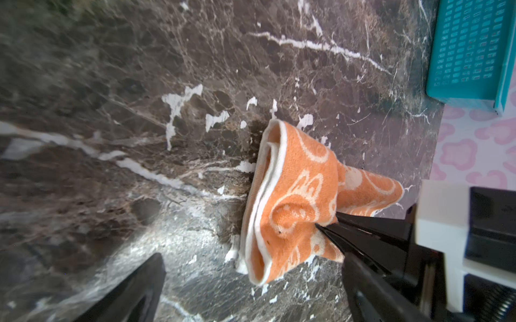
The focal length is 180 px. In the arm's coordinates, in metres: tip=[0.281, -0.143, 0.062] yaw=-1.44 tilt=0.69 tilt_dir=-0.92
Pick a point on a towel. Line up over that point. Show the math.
Towel: at (303, 187)
Spot straight below the gripper: (207, 222)
Error right in the image ≈ 0.077 m
Error up in the image ≈ 0.019 m
Image right, in the arm's axes = (cos(yaw), sin(yaw)) = (cos(-1.44), sin(-1.44)) = (0.130, -0.991)
Image up, in the arm's axes = (-sin(yaw), cos(yaw)) = (0.991, 0.130)
Move = error right × image right + error up × image up = 0.077 × (0.130, -0.991) + 0.019 × (0.991, 0.130) = (0.029, -0.074) m
Target = tip + move = (0.281, -0.143) + (0.029, -0.074) = (0.310, -0.217) m
Distance to move = √(0.029² + (-0.074)²) = 0.079 m
Lined up already (within 0.02 m)? 0.079 ≥ 0.02, so no
